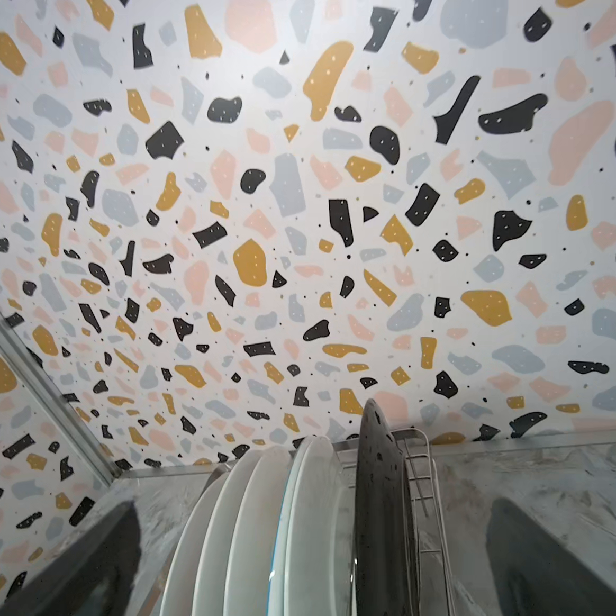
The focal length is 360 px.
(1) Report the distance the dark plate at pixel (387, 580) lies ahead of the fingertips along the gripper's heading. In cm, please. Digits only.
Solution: 6.9
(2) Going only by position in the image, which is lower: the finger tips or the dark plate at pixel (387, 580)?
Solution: The dark plate at pixel (387, 580)
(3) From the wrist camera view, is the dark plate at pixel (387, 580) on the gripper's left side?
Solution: No
